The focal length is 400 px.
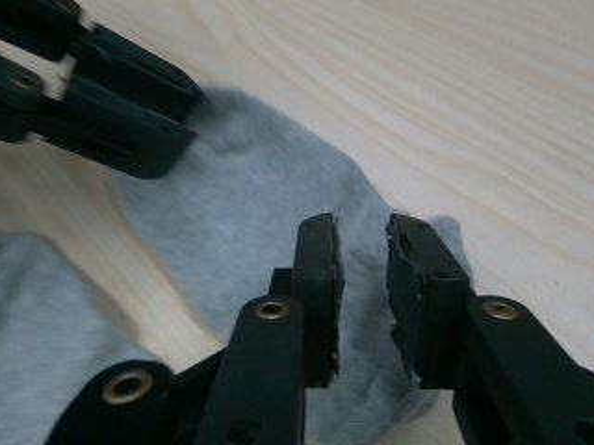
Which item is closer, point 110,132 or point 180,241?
point 110,132

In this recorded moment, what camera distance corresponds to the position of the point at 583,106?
174mm

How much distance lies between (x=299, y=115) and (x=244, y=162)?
0.116ft

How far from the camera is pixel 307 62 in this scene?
0.658ft

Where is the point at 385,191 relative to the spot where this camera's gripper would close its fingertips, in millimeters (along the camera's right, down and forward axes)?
(19, -19, 50)

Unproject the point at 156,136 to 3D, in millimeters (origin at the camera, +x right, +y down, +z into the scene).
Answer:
(-44, -27, 130)

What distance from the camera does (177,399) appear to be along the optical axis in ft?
0.194

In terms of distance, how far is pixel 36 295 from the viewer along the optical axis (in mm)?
146

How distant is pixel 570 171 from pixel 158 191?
0.170m

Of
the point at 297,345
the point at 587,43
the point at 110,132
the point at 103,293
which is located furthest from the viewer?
the point at 587,43

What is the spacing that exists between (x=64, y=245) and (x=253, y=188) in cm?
7.6

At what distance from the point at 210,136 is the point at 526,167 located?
13.3cm

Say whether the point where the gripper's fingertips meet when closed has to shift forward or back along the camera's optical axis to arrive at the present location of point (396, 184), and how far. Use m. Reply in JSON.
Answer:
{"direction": "forward", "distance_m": 0.051}

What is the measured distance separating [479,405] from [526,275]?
93 millimetres

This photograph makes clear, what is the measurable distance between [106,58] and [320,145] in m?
0.082

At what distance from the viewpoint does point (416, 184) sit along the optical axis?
0.530 ft

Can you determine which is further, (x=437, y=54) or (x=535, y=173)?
(x=437, y=54)

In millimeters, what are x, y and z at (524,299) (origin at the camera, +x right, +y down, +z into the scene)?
(80, 27, 135)

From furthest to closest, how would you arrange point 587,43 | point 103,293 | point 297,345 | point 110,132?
point 587,43 > point 103,293 > point 110,132 > point 297,345

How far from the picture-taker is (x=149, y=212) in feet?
0.541

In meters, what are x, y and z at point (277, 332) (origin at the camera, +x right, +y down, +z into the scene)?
(-0.003, 0.017, 0.063)

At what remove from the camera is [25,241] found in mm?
155

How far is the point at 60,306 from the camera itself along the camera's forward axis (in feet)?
0.465

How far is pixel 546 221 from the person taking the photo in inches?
5.86

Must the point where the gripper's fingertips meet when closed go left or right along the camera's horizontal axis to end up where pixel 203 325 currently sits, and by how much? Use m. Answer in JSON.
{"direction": "left", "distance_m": 0.048}

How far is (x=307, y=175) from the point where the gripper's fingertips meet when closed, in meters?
0.059

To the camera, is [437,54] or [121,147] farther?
[437,54]
